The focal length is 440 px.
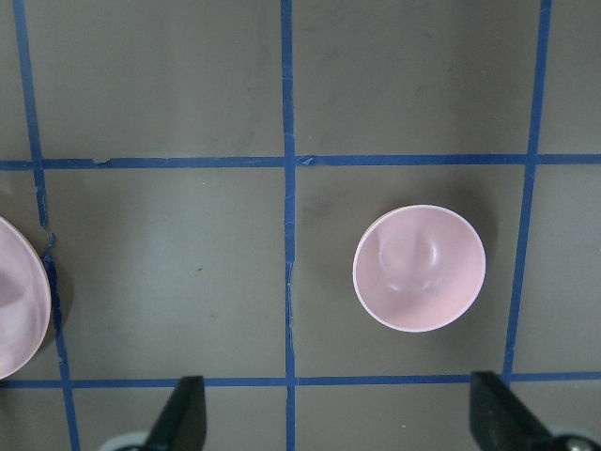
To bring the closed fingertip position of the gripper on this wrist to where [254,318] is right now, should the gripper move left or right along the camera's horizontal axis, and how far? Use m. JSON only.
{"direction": "left", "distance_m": 0.063}

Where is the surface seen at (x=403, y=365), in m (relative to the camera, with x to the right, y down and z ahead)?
(0.111, 0.152, 0.477)

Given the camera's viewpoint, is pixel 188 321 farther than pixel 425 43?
Yes

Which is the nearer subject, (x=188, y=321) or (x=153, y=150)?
(x=153, y=150)

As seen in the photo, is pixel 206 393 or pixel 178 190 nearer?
pixel 178 190

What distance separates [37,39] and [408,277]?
0.421 m

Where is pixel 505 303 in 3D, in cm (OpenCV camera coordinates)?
(21.7, 8.2, 46.3)

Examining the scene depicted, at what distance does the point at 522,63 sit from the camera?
0.410 metres

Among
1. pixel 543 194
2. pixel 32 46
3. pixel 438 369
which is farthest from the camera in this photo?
pixel 438 369

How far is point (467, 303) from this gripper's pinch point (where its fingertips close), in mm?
282

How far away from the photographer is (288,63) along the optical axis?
1.335 ft

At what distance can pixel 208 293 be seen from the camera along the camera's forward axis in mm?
454

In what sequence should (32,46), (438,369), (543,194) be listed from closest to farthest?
(32,46) → (543,194) → (438,369)

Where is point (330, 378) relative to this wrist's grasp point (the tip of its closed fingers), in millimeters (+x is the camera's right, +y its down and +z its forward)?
(19, 108, 318)

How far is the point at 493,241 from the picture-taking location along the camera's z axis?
17.63 inches

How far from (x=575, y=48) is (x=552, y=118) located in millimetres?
66

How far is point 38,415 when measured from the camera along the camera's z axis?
482 mm

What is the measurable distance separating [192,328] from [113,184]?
6.63 inches

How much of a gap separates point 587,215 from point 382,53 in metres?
0.266

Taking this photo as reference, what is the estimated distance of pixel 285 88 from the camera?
0.412m

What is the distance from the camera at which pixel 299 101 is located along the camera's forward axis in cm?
41.5

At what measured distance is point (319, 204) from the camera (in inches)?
17.19

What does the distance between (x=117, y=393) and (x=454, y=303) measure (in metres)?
0.369

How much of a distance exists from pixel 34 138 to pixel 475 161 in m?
0.429

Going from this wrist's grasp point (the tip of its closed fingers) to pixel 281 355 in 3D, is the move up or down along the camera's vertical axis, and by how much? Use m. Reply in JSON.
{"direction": "down", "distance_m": 0.081}

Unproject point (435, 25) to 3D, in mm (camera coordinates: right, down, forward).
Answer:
(123, -186, 402)

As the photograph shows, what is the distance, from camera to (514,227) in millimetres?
445
